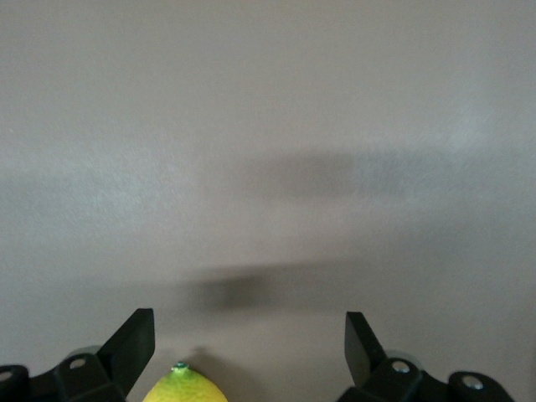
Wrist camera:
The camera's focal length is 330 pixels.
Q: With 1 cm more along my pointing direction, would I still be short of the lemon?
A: yes
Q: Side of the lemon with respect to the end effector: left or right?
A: left
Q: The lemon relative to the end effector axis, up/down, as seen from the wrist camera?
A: down 4.7 cm
